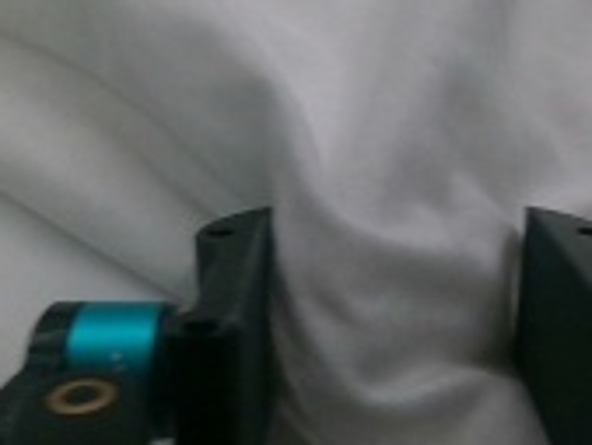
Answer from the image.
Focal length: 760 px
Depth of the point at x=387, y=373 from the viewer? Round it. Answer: ~9 centimetres
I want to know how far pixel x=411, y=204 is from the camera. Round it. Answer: ~10 centimetres
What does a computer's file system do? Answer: It organizes how files are stored, named and found on a drive.
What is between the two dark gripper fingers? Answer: A fold of light grey or white cloth is between them.
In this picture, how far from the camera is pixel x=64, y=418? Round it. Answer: ~7 centimetres
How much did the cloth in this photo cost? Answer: The photo can't tell us that.
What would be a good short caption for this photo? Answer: Gripper jaws around pale fabric
